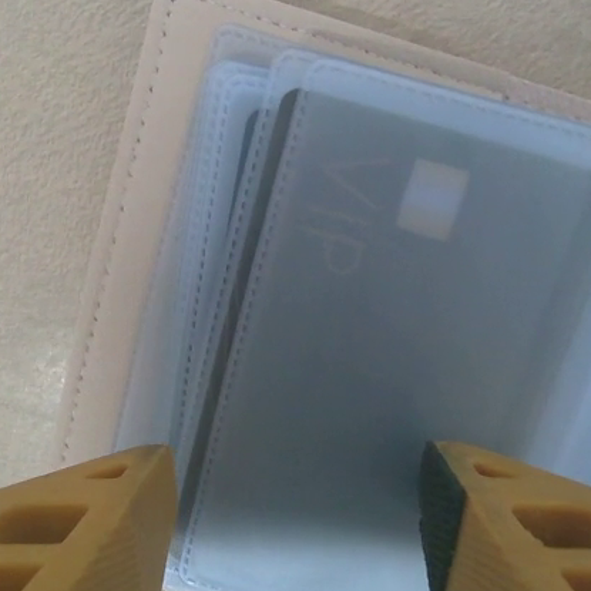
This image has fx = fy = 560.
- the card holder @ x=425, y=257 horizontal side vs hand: Right
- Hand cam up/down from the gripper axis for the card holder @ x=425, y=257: Up
